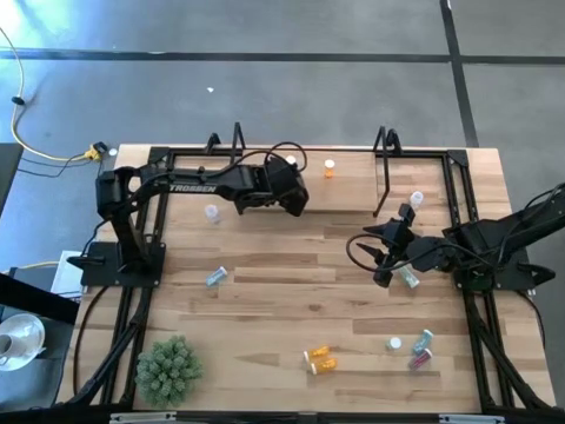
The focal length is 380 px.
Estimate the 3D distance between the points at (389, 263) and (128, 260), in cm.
61.2
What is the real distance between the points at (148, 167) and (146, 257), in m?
0.314
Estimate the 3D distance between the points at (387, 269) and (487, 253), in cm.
18.8
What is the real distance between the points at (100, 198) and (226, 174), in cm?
23.7
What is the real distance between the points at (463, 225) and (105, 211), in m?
0.673
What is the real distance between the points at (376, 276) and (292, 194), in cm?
30.1
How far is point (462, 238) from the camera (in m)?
0.712
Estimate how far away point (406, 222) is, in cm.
80.7
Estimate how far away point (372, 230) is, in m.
0.840
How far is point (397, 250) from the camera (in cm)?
72.4
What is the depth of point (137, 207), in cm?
70.0
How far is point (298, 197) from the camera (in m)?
0.937
